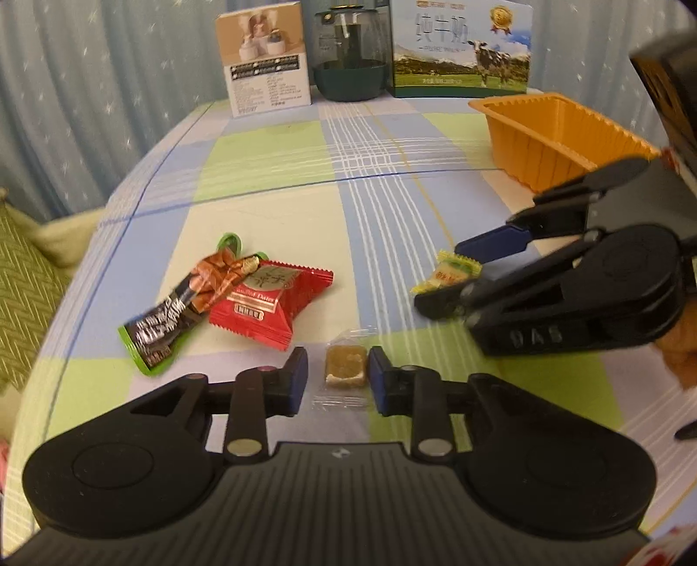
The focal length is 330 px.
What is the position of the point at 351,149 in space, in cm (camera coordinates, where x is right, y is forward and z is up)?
(1.2, 34.5, 14.2)

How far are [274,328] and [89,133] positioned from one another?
3.060ft

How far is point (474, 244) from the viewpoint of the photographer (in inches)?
7.80

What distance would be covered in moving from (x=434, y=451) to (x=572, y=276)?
79 mm

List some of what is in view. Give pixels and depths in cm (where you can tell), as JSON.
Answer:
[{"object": "checked tablecloth", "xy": [384, 174], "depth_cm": 30.7}, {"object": "dark glass jar", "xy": [351, 57]}, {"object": "red date-snack packet", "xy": [272, 303], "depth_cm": 16.5}, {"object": "orange plastic tray", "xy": [562, 139], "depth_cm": 34.0}, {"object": "white box", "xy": [266, 59], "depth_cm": 41.8}, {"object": "milk carton box", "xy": [462, 48], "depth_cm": 42.5}]

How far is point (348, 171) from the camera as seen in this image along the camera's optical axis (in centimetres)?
31.4

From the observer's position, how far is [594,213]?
11.5 centimetres

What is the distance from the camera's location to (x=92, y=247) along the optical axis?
271 mm

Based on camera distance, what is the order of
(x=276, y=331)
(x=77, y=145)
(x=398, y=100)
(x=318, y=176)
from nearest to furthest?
(x=276, y=331)
(x=318, y=176)
(x=398, y=100)
(x=77, y=145)

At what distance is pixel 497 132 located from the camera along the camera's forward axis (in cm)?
26.4

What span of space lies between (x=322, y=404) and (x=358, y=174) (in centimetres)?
22.6

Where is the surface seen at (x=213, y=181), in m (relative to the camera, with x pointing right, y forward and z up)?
(-0.138, 0.325, 0.103)

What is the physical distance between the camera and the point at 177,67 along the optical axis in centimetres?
57.0

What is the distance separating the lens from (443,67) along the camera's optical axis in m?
0.451

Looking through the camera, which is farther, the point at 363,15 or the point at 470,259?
the point at 363,15

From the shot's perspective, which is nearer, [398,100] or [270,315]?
[270,315]

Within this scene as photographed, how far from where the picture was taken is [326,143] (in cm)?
36.2
